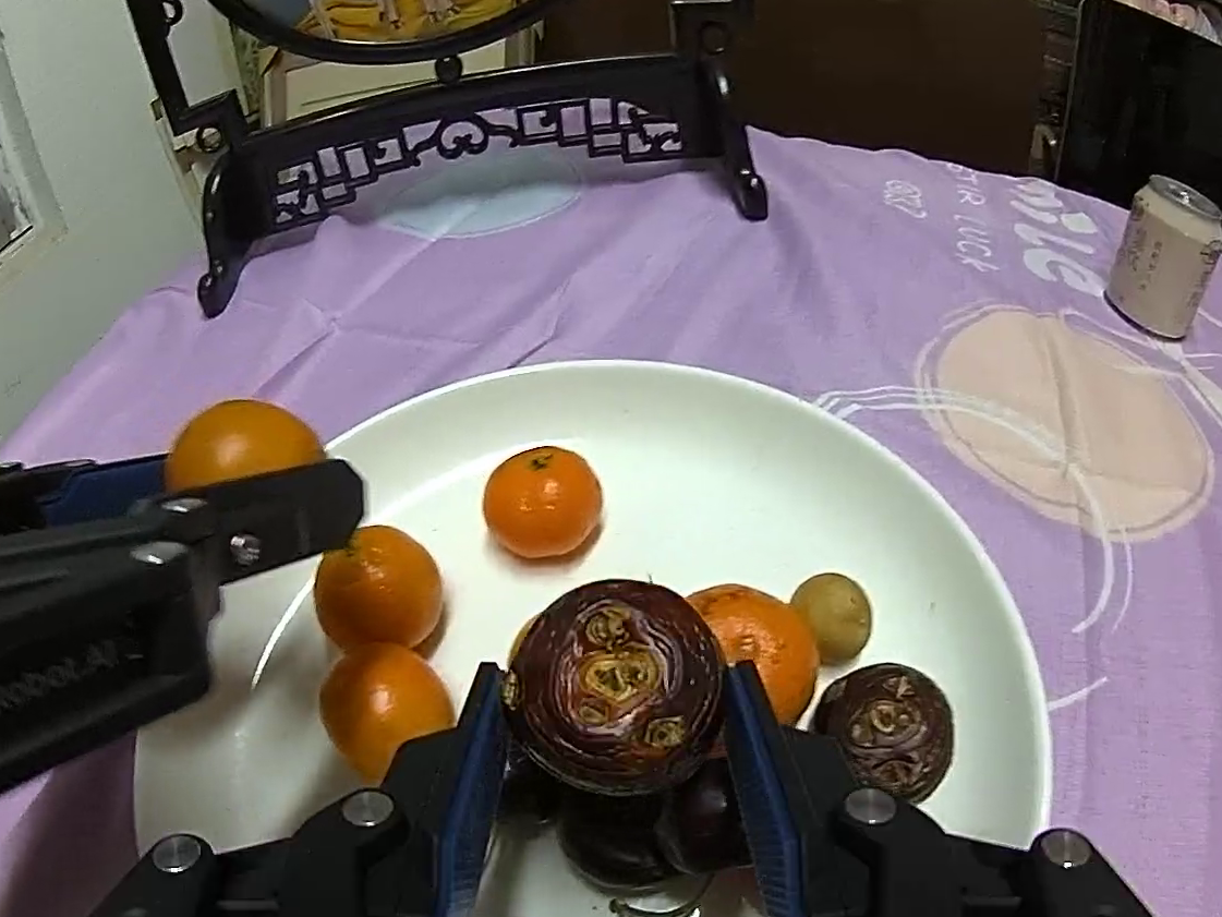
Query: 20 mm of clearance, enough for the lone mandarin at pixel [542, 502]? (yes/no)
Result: no
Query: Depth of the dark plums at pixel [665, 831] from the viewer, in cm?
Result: 12.8 cm
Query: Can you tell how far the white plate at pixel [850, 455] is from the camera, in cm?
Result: 21.0 cm
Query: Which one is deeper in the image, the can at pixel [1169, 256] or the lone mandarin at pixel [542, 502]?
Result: the can
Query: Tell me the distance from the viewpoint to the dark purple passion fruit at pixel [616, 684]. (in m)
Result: 0.108 m
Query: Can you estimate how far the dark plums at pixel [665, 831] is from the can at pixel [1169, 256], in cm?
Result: 39.7 cm
